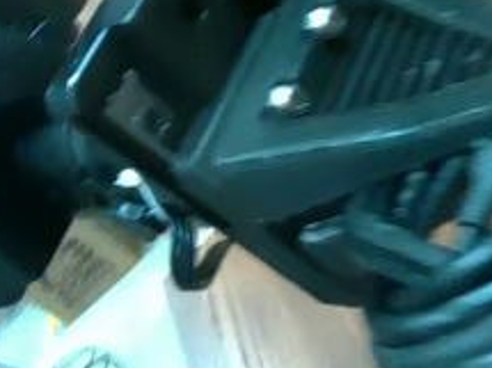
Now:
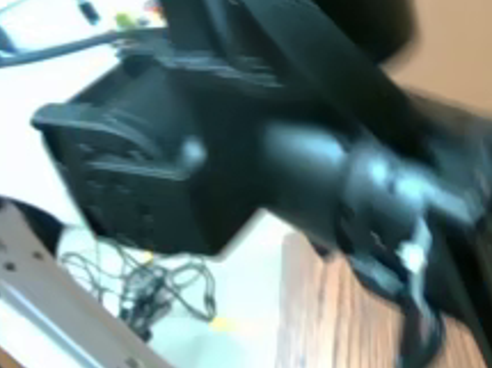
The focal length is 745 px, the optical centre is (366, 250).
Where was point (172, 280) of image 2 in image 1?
out of view
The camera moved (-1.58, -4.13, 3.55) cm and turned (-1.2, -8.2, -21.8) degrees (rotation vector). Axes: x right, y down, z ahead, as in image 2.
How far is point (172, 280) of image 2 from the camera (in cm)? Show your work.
Match in image 1: out of view, so can't triangulate
Depth ≈ 323.7 cm
